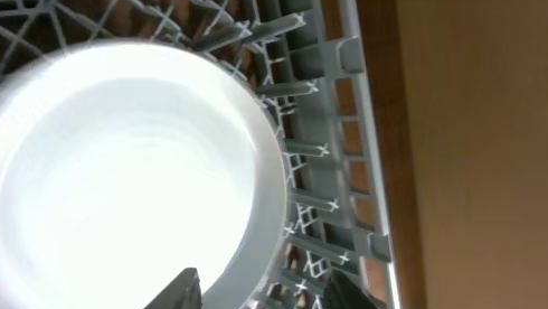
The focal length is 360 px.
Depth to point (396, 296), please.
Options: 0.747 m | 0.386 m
0.386 m
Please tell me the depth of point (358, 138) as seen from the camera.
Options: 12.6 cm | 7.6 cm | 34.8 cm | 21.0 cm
34.8 cm
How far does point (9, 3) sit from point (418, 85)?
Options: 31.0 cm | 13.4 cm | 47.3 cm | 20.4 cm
47.3 cm
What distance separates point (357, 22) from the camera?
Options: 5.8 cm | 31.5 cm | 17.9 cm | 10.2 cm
31.5 cm
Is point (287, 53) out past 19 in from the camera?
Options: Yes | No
No
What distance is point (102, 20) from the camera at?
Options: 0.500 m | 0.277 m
0.277 m
